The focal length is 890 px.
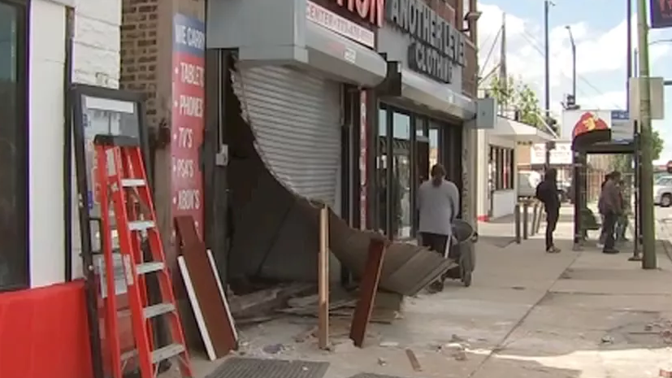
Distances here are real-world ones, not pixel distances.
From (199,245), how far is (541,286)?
7.23m

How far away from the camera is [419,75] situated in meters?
15.3

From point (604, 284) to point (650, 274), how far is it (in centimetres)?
192

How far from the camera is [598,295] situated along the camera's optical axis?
42.0 ft

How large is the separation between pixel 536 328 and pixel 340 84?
411 centimetres

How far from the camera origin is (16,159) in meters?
6.05

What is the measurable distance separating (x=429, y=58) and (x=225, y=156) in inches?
310

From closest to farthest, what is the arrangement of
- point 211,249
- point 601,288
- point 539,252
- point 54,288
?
1. point 54,288
2. point 211,249
3. point 601,288
4. point 539,252

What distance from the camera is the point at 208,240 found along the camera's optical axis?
27.9 feet

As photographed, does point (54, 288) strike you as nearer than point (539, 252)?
Yes

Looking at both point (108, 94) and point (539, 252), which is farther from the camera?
point (539, 252)

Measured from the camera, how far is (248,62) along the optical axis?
854 centimetres

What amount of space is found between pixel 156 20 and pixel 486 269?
9452 millimetres

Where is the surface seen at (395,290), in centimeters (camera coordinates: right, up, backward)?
(62, -106, -938)

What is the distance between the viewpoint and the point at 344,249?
9.64 m

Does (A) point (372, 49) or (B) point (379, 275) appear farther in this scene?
(A) point (372, 49)

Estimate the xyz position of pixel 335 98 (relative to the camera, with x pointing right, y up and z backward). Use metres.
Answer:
(-0.01, 1.19, -11.81)

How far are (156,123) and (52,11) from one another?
5.14 feet

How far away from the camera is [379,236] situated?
8754 mm

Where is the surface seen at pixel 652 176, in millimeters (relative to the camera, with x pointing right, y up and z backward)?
(5770, 222, -16575)

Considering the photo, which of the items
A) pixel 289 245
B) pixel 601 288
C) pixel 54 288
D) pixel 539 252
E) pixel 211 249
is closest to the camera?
pixel 54 288

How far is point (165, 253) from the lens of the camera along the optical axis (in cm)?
767

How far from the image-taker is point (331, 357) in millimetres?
8003
